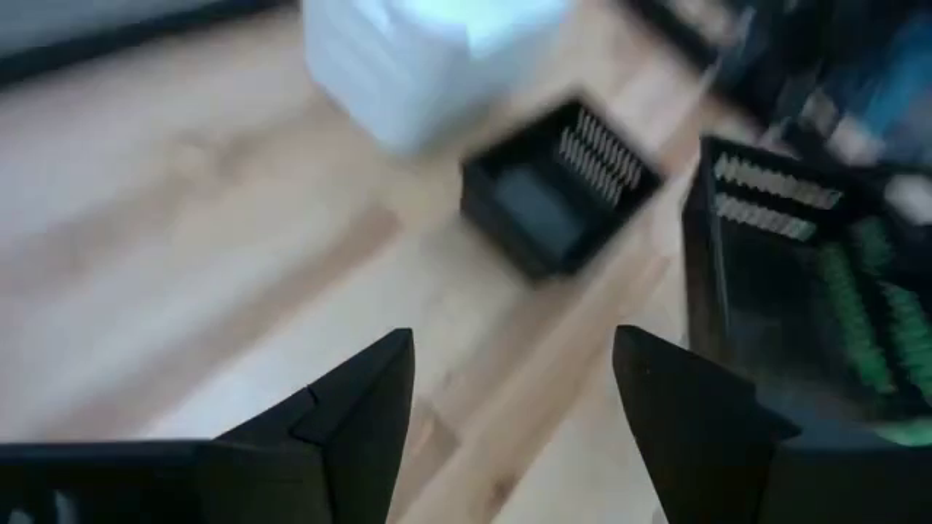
Relative to my fingertips, how far to the side is the basket at pixel (558, 184)? Right 6.8 centimeters.
How far must I push the gripper forward so the fingertips line up with the basket at pixel (558, 184)? Around 32.7 centimeters.
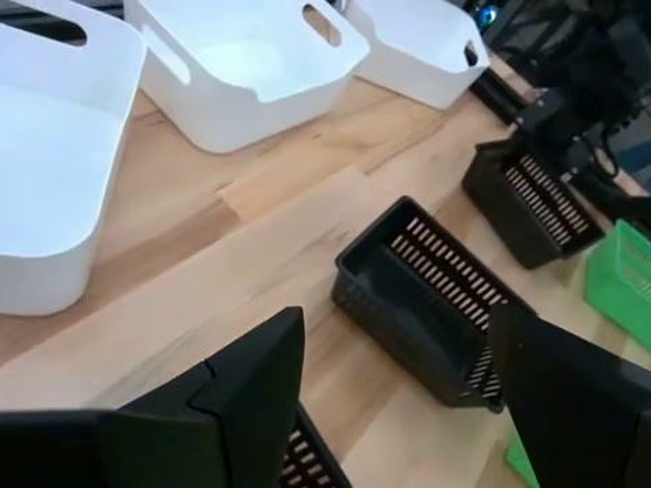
Relative to my fingertips, how far to the side is the askew white basket at pixel (27, 95)? Left 26.0 centimeters.
How far must I push the gripper forward so the fingertips line up with the askew white basket at pixel (27, 95)? Around 25.3 centimeters.
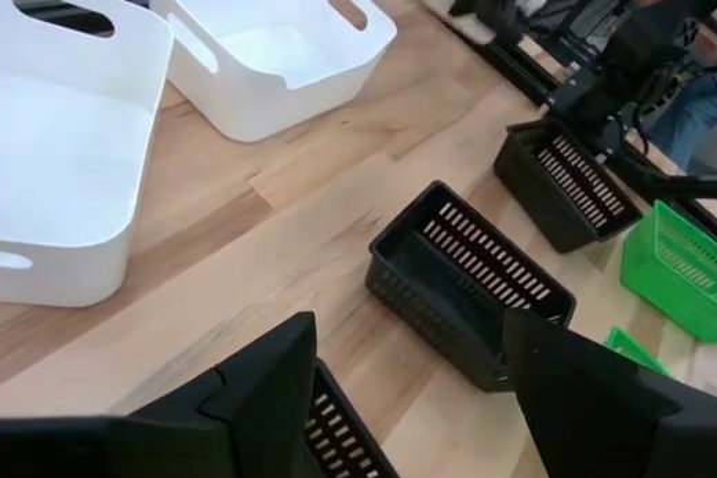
Relative to my fingertips, how far to the side is the askew white basket at pixel (43, 91)? Left 25.4 centimeters.
How far must I push the gripper forward so the fingertips line up with the askew white basket at pixel (43, 91)? Around 25.5 centimeters.
